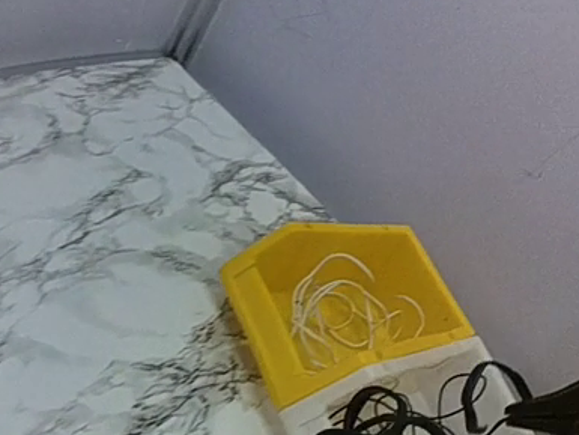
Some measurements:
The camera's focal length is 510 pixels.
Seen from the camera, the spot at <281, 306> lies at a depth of 41.6 centimetres.
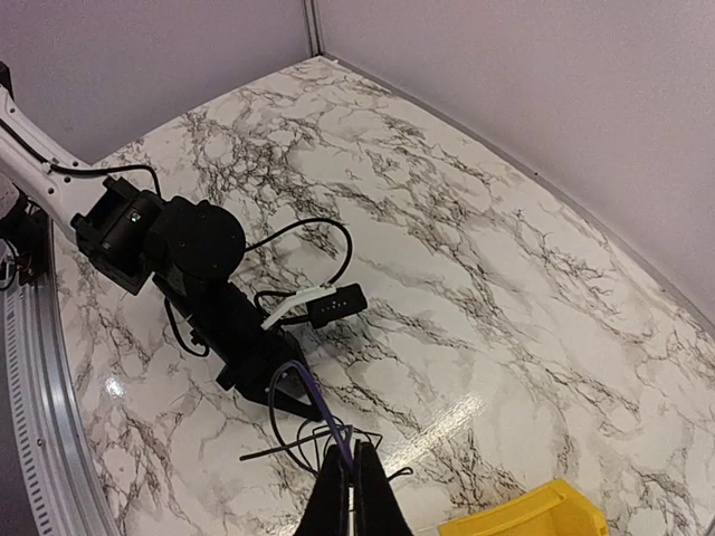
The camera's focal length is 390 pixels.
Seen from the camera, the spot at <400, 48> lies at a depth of 65.6 centimetres.
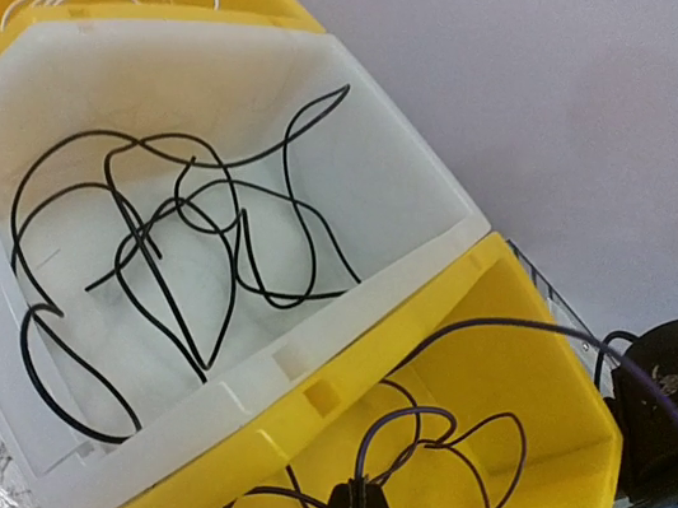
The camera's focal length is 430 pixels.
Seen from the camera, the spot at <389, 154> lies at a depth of 18.2 centimetres.
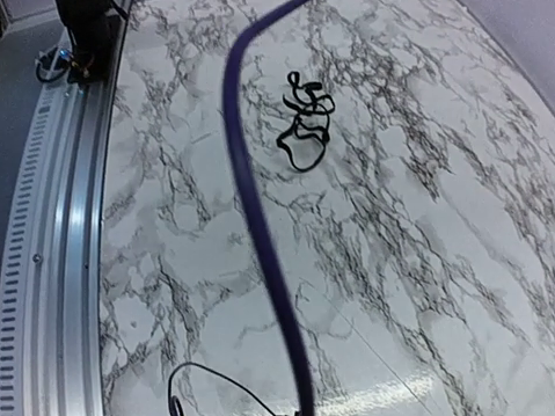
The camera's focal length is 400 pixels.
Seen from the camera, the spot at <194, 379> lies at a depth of 32.8 centimetres.
